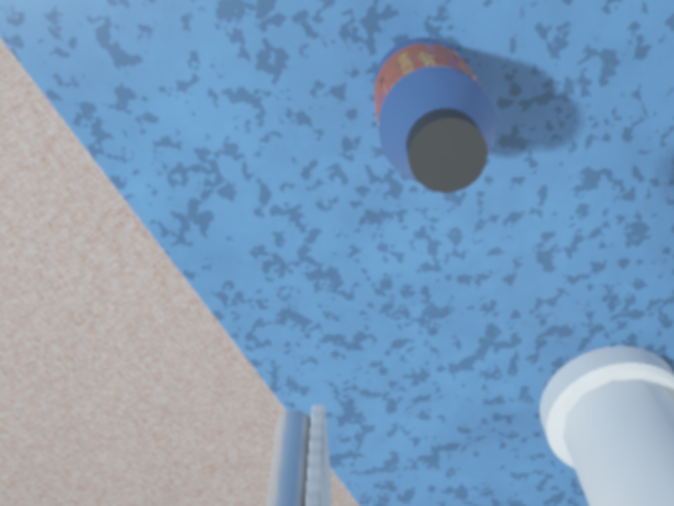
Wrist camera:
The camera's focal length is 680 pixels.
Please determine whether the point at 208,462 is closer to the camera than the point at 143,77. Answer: no
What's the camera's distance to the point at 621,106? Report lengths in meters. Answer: The camera is 0.348 meters from the point at 621,106.
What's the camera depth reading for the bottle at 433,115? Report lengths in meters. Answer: The bottle at 433,115 sits about 0.254 meters away.
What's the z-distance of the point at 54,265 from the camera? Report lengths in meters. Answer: It's 1.110 meters away.
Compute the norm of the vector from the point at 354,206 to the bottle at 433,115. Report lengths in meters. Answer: It's about 0.130 meters.
